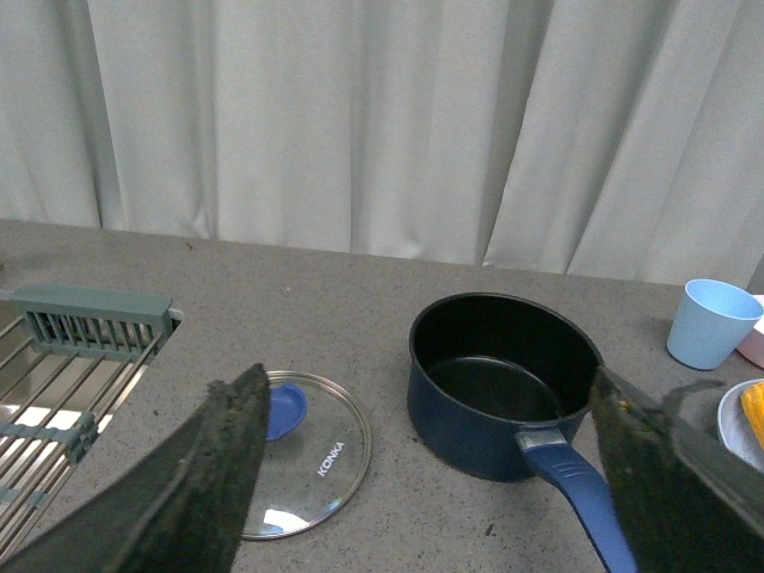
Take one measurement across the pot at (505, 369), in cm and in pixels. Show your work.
Physical span ≈ 15.2 cm
Edges: (501, 480), (593, 343)
Span in pixels = √((593 - 501)² + (480 - 343)²) = 165 px
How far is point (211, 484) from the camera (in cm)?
7.2
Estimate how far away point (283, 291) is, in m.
0.62
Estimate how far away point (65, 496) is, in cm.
37.3
